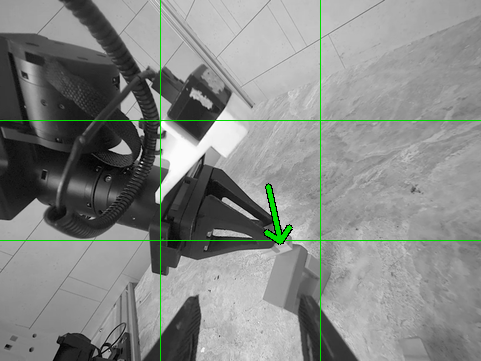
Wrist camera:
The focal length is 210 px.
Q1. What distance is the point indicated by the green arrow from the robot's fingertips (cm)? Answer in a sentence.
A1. The point indicated by the green arrow is 11.3cm away.

